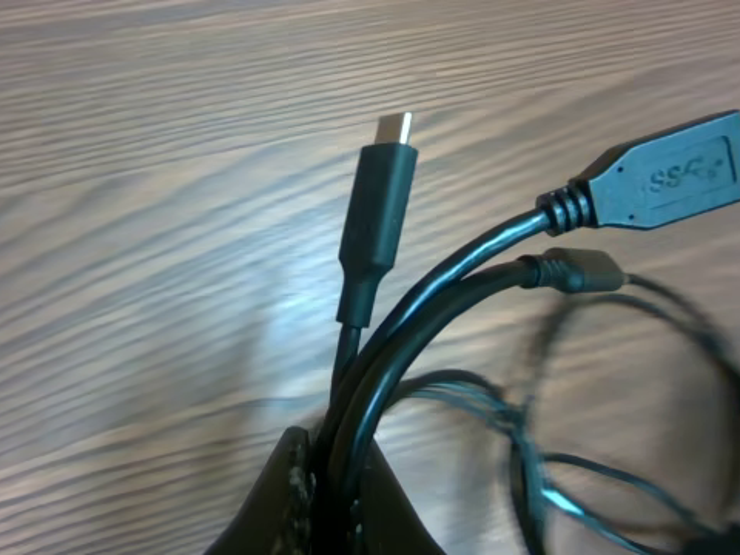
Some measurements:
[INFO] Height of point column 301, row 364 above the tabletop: 0.000 metres
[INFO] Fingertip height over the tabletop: 0.152 metres
